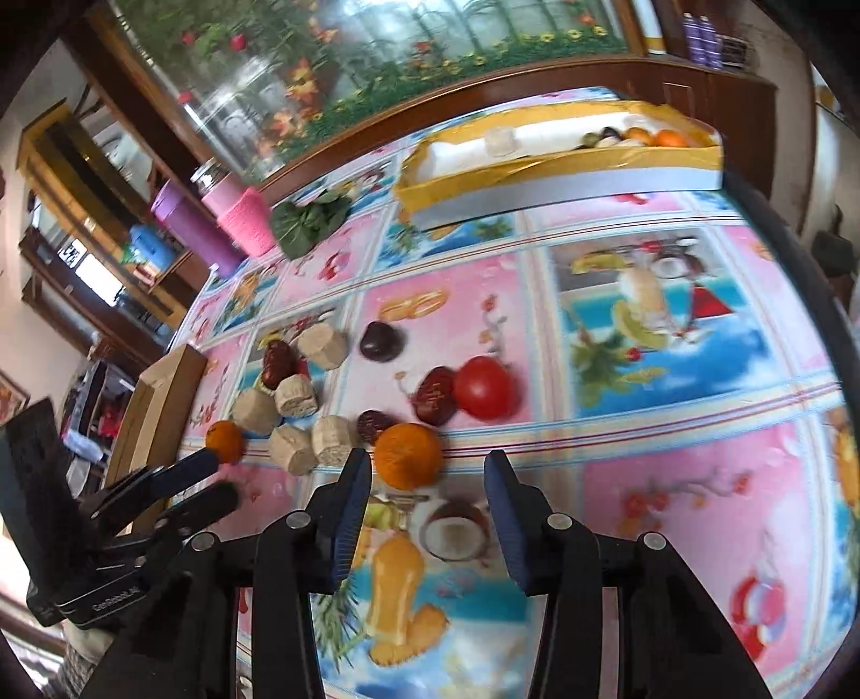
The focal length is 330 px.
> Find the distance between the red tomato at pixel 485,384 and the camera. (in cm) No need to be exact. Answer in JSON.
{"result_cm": 15}
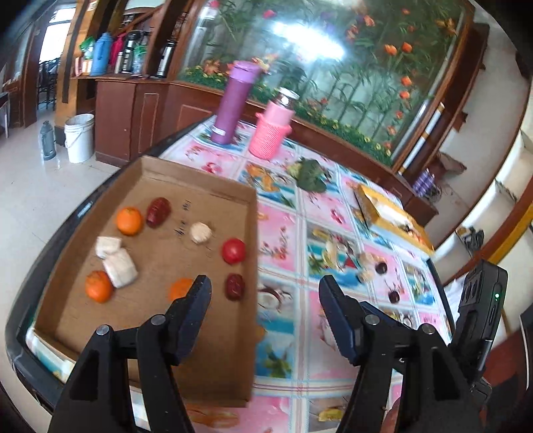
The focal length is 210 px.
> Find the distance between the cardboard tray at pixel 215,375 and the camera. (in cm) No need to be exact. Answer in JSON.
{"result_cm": 15}
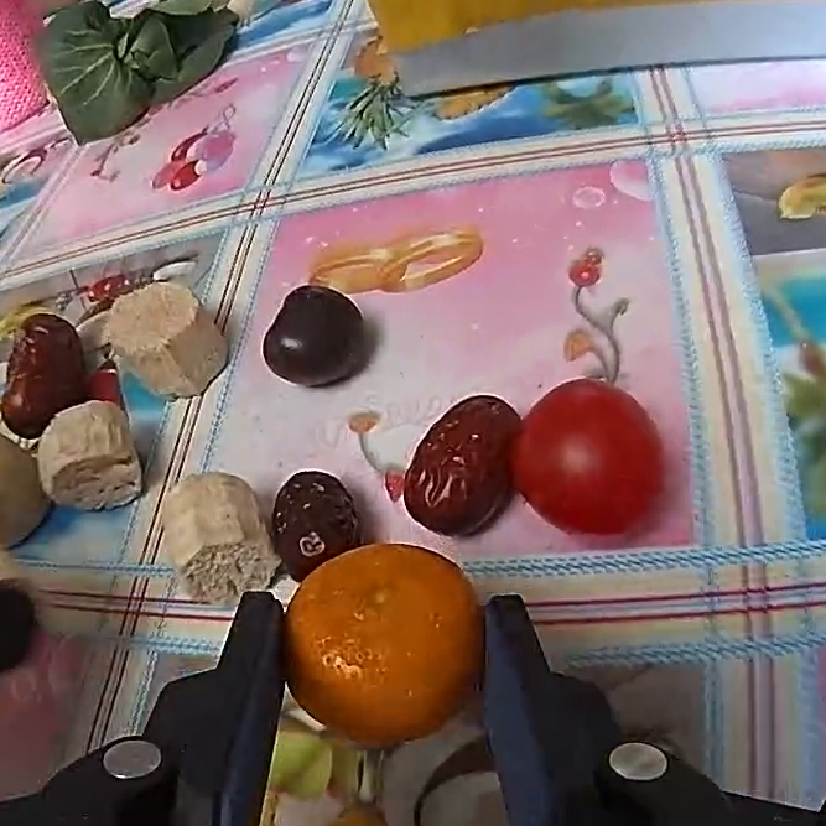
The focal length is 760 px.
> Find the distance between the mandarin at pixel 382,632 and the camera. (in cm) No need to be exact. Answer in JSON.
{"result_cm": 11}
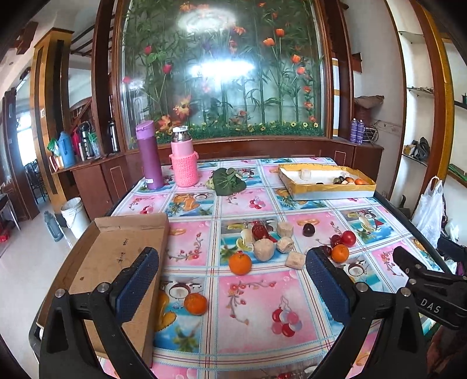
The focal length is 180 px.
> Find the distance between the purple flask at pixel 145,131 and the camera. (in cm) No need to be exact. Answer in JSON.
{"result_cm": 47}
